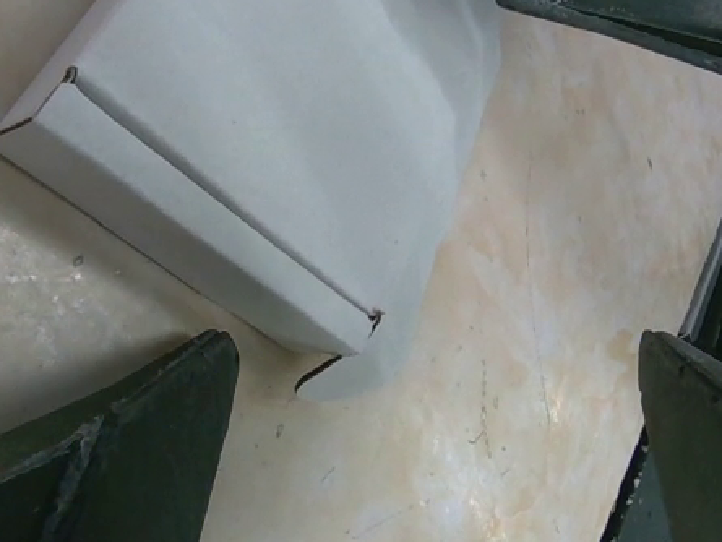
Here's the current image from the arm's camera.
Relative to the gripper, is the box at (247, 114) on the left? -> Yes.
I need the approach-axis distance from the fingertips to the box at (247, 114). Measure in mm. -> Still 24mm.
